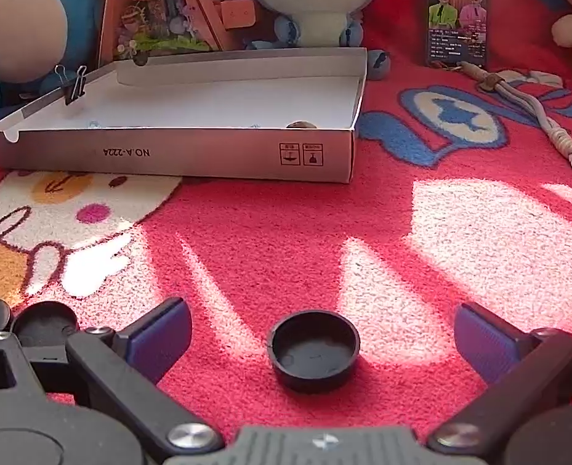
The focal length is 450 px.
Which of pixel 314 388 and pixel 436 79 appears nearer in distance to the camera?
pixel 314 388

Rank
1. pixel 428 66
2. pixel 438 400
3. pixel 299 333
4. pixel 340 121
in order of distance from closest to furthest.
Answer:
pixel 438 400 < pixel 299 333 < pixel 340 121 < pixel 428 66

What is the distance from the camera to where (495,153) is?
11.80 inches

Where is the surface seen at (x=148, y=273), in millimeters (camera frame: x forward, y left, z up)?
(222, 69, -21)

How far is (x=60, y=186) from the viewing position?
11.89 inches

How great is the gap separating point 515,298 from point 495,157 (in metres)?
0.145

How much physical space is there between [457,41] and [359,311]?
434 millimetres

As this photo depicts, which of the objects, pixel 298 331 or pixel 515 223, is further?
pixel 515 223

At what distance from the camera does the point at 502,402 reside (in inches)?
2.52

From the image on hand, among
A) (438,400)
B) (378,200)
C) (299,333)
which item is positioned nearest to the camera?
(438,400)

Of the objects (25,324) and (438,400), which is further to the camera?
(25,324)

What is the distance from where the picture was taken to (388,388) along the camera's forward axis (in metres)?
0.157

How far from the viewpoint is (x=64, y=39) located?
472 millimetres

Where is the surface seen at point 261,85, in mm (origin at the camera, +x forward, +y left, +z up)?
(457, 27, 151)

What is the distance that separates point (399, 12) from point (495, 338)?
20.03 inches

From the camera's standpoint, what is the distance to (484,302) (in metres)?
0.183

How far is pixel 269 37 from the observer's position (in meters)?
0.493

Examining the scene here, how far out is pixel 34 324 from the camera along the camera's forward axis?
7.29 inches

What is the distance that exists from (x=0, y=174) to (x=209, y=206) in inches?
8.26

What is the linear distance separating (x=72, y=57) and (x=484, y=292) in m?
0.526

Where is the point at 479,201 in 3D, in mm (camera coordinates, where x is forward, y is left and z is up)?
(247, -111, 17)

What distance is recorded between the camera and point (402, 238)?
0.754ft

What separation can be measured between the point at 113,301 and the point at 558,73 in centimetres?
50.7
